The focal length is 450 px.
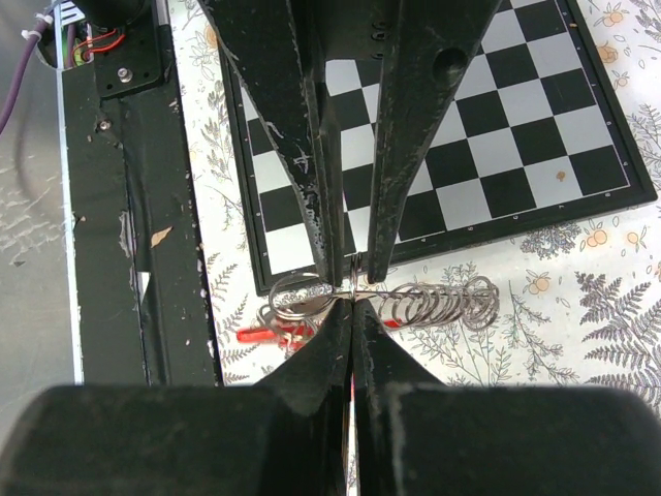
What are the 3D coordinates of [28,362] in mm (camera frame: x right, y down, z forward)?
(-271, 103, 412)

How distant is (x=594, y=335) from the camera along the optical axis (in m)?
0.33

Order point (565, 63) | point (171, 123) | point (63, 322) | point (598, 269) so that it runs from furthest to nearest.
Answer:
point (171, 123), point (63, 322), point (565, 63), point (598, 269)

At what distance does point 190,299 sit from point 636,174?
1.233 feet

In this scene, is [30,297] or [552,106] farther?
[30,297]

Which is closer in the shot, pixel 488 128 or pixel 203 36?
pixel 488 128

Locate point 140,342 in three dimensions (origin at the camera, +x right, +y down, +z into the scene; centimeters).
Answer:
(-16.3, 8.2, 39.4)

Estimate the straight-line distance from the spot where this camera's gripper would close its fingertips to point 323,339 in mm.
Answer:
46

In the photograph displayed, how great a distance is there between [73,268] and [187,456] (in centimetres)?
45.5

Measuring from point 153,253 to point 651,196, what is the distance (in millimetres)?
414

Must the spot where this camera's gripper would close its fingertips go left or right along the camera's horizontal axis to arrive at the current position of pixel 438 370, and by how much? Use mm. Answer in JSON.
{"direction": "right", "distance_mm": 77}

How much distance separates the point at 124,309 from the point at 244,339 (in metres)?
0.12

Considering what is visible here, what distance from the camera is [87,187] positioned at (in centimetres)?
44.2

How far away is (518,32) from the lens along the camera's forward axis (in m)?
0.37

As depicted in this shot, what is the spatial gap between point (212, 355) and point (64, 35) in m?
0.39

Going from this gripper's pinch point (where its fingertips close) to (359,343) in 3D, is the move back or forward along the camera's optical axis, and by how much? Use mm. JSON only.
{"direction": "back", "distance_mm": 47}

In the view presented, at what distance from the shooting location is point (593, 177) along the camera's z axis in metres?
0.33

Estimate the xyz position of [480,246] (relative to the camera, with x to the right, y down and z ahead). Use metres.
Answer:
(0.122, -0.001, 0.355)

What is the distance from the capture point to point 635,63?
0.37 metres

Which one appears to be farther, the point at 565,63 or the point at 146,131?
the point at 146,131

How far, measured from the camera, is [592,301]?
331 mm

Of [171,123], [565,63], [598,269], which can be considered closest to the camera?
[598,269]

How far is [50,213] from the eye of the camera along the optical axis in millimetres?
445

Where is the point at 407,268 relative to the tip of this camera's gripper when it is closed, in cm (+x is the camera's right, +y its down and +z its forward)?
(5.6, -0.3, 21.7)

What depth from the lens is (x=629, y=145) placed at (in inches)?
13.05

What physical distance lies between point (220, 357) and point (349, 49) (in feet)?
0.97

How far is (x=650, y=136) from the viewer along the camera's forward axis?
13.79 inches
